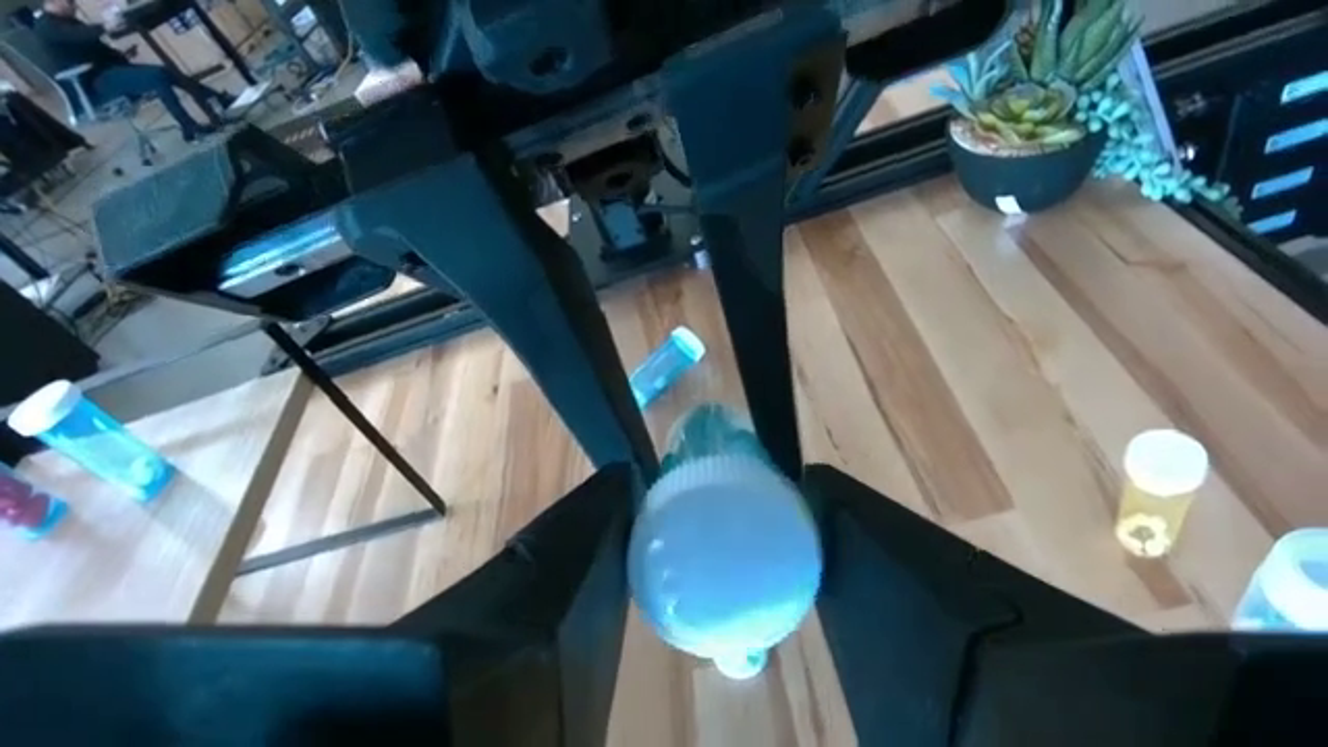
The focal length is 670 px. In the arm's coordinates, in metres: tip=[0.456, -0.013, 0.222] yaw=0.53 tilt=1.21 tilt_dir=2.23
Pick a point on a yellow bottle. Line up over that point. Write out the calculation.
Yellow bottle: pixel (1165, 455)
Going straight down, the gripper lands: below the image
Offset right in the image ≈ 0.137 m
Offset up in the image ≈ 0.107 m
Image right, in the arm's axes = (cos(yaw), sin(yaw)) = (cos(0.53), sin(0.53)) = (0.863, 0.506)
Image up, in the arm's axes = (-sin(yaw), cos(yaw)) = (-0.506, 0.863)
Move = offset right × image right + offset up × image up = 0.137 × (0.863, 0.506) + 0.107 × (-0.506, 0.863) = (0.064, 0.162) m
Target = tip + move = (0.456, -0.013) + (0.064, 0.162) = (0.520, 0.149) m
Distance to move = √(0.064² + 0.162²) = 0.174 m
Lined up already (within 0.02 m)? 0.174 ≥ 0.02, so no
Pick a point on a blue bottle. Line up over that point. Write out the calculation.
Blue bottle: pixel (57, 416)
Going straight down, the gripper lands: below the image
Offset right in the image ≈ -0.299 m
Offset up in the image ≈ 0.135 m
Image right, in the arm's axes = (cos(yaw), sin(yaw)) = (cos(0.53), sin(0.53)) = (0.863, 0.506)
Image up, in the arm's axes = (-sin(yaw), cos(yaw)) = (-0.506, 0.863)
Move = offset right × image right + offset up × image up = -0.299 × (0.863, 0.506) + 0.135 × (-0.506, 0.863) = (-0.326, -0.035) m
Target = tip + move = (0.456, -0.013) + (-0.326, -0.035) = (0.130, -0.048) m
Distance to move = √((-0.326)² + (-0.035)²) = 0.328 m
Lined up already (within 0.02 m)? 0.328 ≥ 0.02, so no
